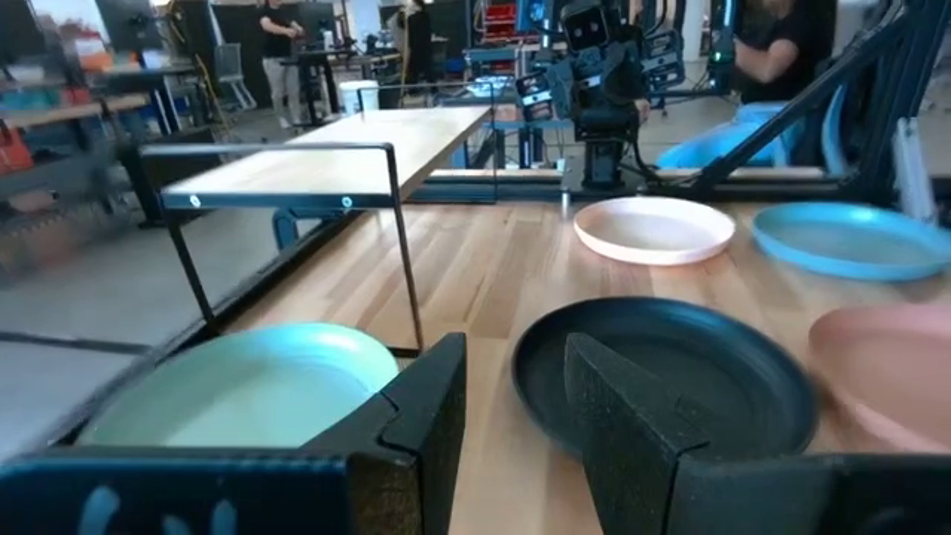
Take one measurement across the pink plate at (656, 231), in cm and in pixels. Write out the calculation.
Real size ≈ 18.3 cm
Opposite edges: (573, 225), (729, 236)
Size in pixels = √((729 - 573)² + (236 - 225)²) = 156 px
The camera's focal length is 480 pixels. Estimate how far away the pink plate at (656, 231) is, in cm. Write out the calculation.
Depth = focal length × real size / size in pixels = 480 × 18.3 / 156 = 56.3 cm
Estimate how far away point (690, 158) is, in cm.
212.0
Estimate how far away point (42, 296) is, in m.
2.61
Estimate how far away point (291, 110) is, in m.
5.04
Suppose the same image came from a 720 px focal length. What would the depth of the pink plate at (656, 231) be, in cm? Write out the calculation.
Depth = focal length × real size / size in pixels = 720 × 18.3 / 156 = 84.5 cm
